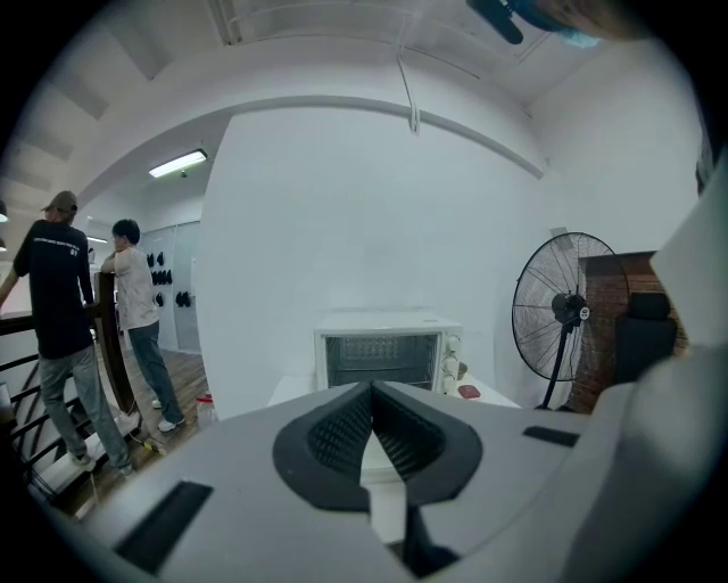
Pixel (282,150) and the oven at (381,355) are 1014 millimeters apart.
Compared with pixel (269,391), pixel (474,325) is farther from the lens by 146 millimeters.
From the camera's viewpoint, the closer of pixel (496,386) and pixel (259,286) is pixel (259,286).
